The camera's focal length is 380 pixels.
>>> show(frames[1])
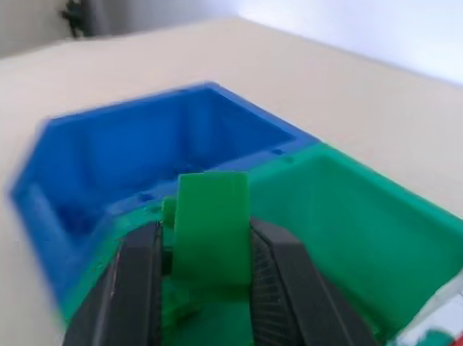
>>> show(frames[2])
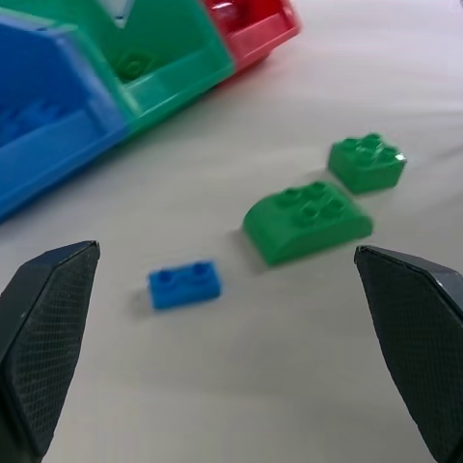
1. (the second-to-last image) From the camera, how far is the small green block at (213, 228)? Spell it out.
nine centimetres
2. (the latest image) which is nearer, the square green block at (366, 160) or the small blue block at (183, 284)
the small blue block
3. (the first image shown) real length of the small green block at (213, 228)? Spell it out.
three centimetres
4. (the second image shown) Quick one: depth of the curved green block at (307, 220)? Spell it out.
eighteen centimetres
